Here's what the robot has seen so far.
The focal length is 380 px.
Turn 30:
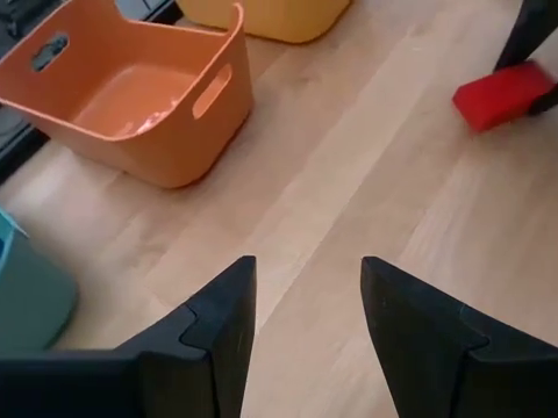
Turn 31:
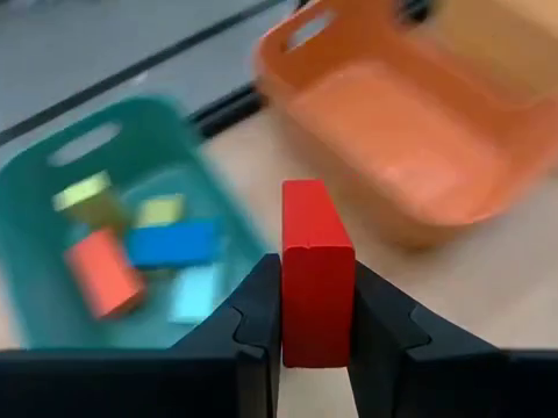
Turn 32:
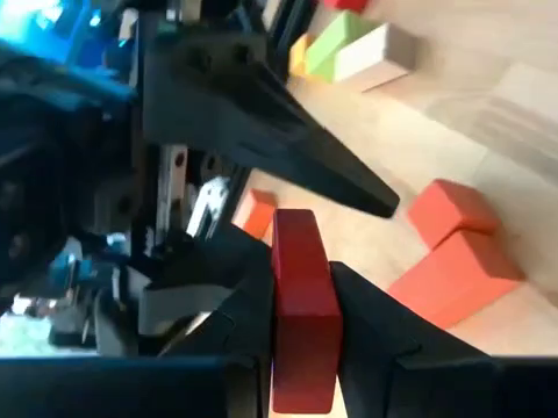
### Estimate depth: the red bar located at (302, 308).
Roughly 83 millimeters from the viewpoint.

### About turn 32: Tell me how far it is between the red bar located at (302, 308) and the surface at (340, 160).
My estimate is 52 millimeters.

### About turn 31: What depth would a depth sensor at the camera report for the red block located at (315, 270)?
Maybe 77 millimeters.

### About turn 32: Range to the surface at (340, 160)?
It's 117 millimeters away.

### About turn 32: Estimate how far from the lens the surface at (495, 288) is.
Looks like 187 millimeters.

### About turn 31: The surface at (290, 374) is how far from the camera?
Roughly 252 millimeters from the viewpoint.

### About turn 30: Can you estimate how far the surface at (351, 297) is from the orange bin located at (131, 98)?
The distance is about 293 millimeters.

